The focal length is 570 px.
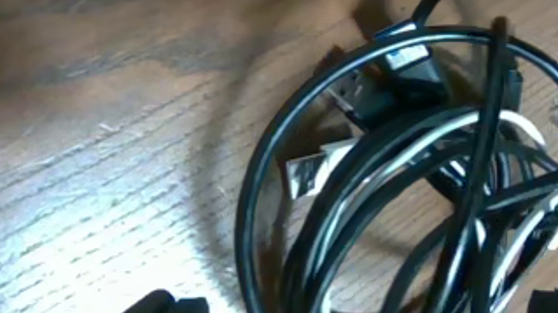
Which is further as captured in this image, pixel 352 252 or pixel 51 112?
pixel 352 252

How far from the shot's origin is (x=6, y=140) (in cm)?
13.7

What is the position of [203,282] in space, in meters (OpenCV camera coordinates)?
(-0.020, 0.035, 0.166)

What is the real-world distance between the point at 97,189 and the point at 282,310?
0.062 metres

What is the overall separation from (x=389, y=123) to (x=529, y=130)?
58 mm

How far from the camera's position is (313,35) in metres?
0.165

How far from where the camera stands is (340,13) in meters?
0.167

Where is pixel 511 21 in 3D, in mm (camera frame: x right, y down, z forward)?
(87, -50, 199)

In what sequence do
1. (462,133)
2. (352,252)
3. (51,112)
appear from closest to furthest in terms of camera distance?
(51,112)
(462,133)
(352,252)

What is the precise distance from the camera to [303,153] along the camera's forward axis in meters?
0.170

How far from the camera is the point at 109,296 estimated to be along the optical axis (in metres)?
0.155

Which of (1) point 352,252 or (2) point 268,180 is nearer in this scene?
(2) point 268,180

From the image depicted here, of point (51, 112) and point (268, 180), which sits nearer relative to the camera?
point (51, 112)

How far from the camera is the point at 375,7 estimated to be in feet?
0.563

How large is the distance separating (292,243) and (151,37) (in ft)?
0.240

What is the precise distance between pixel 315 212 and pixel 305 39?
1.96 inches

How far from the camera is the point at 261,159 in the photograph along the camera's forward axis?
148 millimetres

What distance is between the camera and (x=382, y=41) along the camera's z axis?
5.90 inches

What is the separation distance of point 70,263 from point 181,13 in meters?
0.067

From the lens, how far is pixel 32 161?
0.140 metres

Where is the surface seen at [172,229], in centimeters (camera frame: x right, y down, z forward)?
(-2.8, 1.9, 15.9)

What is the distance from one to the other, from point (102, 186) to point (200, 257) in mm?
34

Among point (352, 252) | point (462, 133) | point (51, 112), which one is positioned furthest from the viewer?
point (352, 252)
